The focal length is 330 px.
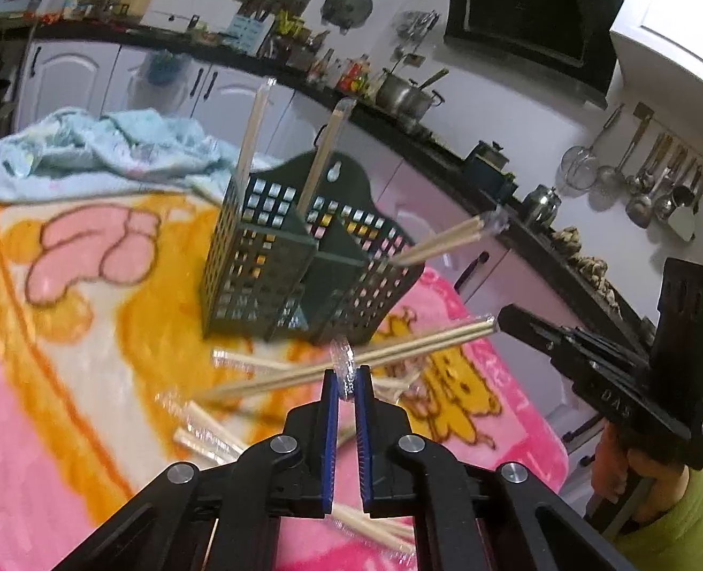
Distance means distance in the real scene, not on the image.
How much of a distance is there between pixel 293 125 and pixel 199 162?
1.030 metres

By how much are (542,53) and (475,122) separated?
0.462m

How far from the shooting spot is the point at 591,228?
89.4 centimetres

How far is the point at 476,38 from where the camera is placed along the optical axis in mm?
1102

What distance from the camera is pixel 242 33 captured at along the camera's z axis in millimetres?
1346

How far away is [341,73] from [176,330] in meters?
1.769

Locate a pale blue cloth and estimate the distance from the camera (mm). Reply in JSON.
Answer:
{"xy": [91, 150], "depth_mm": 304}

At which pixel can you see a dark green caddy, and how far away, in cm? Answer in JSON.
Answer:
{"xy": [289, 262], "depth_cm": 23.9}

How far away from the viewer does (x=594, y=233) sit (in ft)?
2.905

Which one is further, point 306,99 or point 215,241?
point 306,99

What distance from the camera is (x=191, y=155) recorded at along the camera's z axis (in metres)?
0.400

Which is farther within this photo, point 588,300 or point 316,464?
point 588,300

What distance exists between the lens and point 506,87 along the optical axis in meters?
1.124

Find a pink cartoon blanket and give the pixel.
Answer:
[48, 391]

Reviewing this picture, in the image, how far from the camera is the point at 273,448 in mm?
68

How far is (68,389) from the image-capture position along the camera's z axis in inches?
5.88

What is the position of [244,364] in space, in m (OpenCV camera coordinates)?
(-0.085, 0.063, 0.248)

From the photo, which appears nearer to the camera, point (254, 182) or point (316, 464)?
point (316, 464)

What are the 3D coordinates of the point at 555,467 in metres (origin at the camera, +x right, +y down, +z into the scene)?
(0.291, 0.250, 0.345)

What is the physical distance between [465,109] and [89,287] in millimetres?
1534
